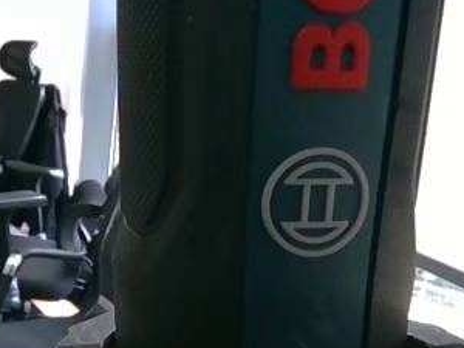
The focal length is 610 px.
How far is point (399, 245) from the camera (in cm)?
6.8
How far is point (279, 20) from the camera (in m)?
0.058
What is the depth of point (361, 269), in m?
0.067
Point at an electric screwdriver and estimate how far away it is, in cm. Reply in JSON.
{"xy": [272, 37], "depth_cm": 5.8}
